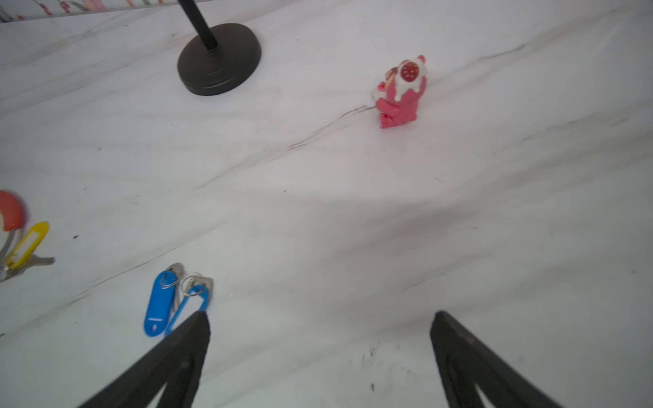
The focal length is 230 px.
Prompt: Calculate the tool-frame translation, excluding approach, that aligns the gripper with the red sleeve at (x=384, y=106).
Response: Aligning the claw with the red sleeve at (x=384, y=106) in gripper coordinates takes 6.6 cm to the right and 5.8 cm up.

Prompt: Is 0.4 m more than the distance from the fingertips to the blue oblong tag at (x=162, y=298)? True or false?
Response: true

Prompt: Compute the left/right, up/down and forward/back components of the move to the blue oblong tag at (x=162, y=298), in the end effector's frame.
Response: Using the gripper's own axes, the move from the fingertips to the blue oblong tag at (x=162, y=298) is 13.4 cm to the left, 7.9 cm down and 7.8 cm forward.

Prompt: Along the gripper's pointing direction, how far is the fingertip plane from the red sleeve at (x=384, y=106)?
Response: Close to 16.6 cm.

